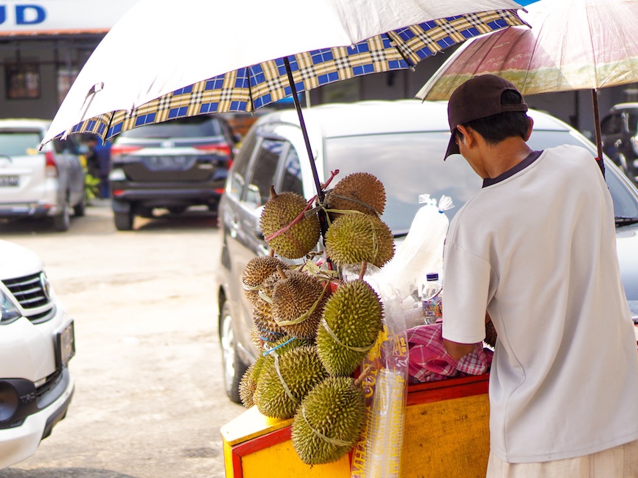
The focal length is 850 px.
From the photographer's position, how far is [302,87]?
320 centimetres

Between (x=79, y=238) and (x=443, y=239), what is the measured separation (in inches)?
416

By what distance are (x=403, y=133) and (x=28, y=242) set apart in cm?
904

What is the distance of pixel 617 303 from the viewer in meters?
2.08

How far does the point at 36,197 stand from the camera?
1261 centimetres

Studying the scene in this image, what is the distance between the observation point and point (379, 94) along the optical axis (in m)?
18.9

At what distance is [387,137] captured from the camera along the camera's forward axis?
14.9 feet

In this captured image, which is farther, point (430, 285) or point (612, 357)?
point (430, 285)

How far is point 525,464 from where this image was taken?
2048 millimetres

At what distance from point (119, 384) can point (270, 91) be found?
3194 millimetres

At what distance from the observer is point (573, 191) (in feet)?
6.65

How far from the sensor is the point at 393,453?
2276 mm

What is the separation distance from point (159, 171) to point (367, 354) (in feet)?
34.6

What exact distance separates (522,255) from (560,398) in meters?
0.35

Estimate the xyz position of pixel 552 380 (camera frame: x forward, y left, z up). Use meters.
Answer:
(2.04, -0.56, -0.34)

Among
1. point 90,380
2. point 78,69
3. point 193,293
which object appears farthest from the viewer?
point 78,69

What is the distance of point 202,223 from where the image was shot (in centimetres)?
1403

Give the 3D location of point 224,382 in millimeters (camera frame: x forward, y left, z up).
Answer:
(5523, 613, -938)

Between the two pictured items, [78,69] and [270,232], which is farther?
[78,69]

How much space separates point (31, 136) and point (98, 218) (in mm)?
2608

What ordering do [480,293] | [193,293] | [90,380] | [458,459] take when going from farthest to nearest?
[193,293] > [90,380] > [458,459] > [480,293]

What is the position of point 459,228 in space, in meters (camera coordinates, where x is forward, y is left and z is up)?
(2.02, -0.33, 0.02)

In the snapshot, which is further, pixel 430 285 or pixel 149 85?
pixel 430 285
